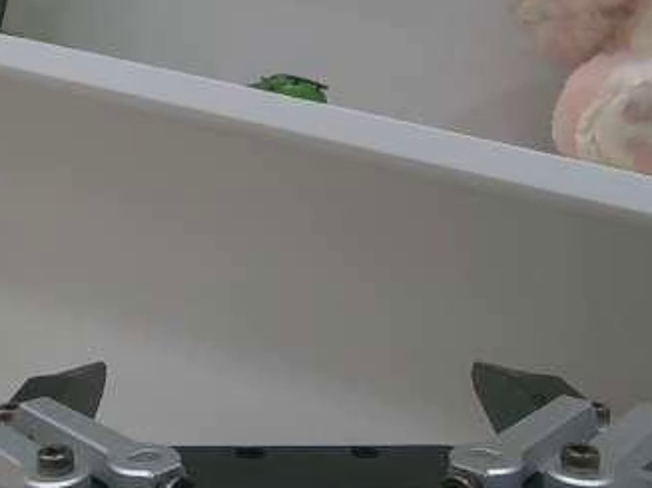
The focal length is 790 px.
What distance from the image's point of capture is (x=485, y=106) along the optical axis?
63.2 cm

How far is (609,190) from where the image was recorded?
395mm

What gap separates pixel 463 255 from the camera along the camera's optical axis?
64.3cm

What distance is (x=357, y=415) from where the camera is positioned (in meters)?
0.660

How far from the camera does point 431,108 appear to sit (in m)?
0.637

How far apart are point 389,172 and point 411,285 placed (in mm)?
94

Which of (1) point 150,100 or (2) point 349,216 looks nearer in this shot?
(1) point 150,100

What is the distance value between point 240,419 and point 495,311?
0.751ft

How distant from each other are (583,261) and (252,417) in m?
0.296

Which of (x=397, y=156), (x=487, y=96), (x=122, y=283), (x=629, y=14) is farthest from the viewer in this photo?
(x=122, y=283)

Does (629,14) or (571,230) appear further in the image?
(571,230)

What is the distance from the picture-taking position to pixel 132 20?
661 millimetres

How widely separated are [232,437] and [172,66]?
1.052 ft

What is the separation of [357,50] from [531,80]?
13.8 cm

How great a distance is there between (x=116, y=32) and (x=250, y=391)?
0.330 m

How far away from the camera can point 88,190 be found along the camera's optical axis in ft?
2.214

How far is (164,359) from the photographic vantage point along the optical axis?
0.676 meters

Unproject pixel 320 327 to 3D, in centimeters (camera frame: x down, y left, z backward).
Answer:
(6.9, 0.6, -65.9)

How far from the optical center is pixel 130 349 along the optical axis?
679mm

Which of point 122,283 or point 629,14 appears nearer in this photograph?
point 629,14

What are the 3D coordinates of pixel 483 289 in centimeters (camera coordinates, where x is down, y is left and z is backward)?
(3.6, -12.4, -64.3)

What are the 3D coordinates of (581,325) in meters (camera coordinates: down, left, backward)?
(0.063, -0.197, -0.636)

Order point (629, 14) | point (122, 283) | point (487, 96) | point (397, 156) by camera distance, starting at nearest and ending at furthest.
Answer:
point (397, 156) < point (629, 14) < point (487, 96) < point (122, 283)
